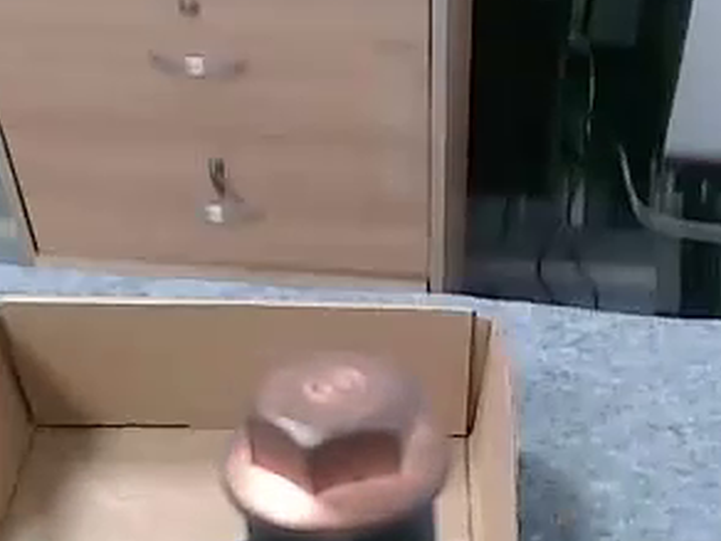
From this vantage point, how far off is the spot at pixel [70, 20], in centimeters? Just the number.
117.0
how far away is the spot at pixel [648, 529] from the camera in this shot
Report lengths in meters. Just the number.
0.408
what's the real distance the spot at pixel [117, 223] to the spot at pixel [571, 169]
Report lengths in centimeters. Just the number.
67.3
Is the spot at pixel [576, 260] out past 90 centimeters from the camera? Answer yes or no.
yes
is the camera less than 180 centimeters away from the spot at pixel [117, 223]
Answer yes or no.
yes
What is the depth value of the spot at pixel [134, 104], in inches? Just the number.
47.7
